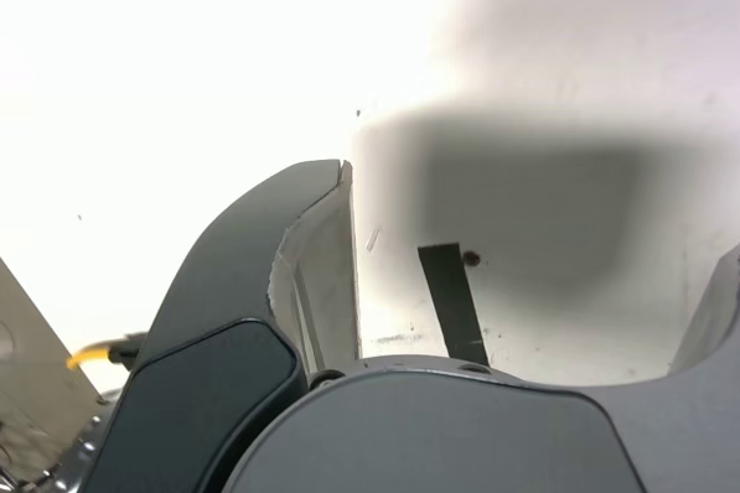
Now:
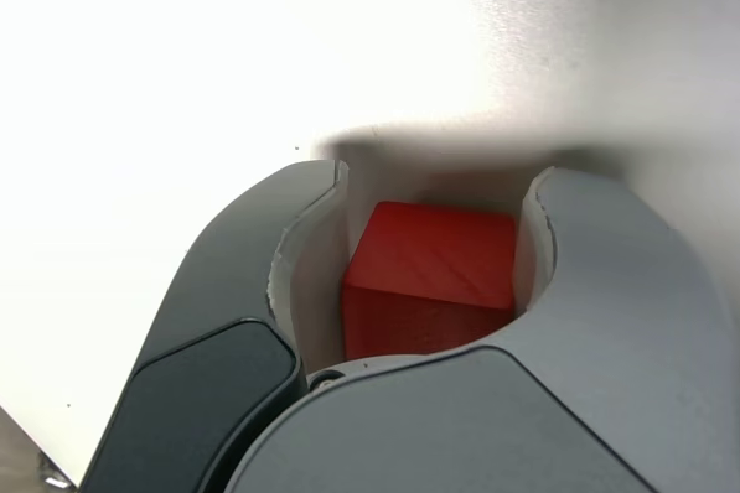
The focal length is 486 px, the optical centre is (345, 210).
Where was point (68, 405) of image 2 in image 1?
[77, 216]
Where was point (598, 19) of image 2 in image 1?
out of view
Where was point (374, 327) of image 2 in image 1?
out of view
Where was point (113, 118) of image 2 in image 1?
out of view
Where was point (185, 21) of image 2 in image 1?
out of view
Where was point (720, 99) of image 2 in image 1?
out of view
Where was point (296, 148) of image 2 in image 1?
out of view
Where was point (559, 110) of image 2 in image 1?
out of view
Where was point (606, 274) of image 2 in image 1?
out of view
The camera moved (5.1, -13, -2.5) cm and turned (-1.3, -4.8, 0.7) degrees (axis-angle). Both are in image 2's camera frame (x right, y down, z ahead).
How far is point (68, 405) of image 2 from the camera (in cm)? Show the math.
Same point in image 1: (77, 216)
Lens distortion: small
With the camera's turn undone = (77, 216) rotated by (1.3, 4.8, -0.7) degrees = (128, 208)
Disparity in y = 208 - 405 = -197 px
Pixels from centre = 208 - 210 = -2 px
Depth = (focal length * move down - pixels from centre * move ahead) / disparity = (486 * (-13) - (-2) * (-2.5)) / (-197) = (-6318 - 5) / (-197) = -6323 / (-197) = 32.1 cm
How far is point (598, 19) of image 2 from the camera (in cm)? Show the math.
Same point in image 1: out of view, so can't triangulate
Depth: about 10.9 cm
